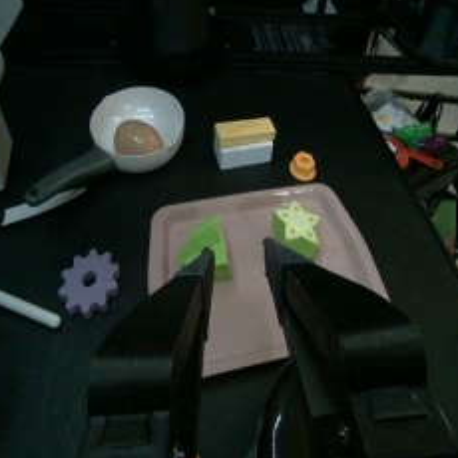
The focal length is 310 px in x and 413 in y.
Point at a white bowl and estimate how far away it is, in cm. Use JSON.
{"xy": [160, 112], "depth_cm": 44.1}
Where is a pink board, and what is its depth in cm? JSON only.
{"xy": [335, 241], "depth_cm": 35.0}
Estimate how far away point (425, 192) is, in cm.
71.9
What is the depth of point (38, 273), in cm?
30.5
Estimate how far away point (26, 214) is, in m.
0.337
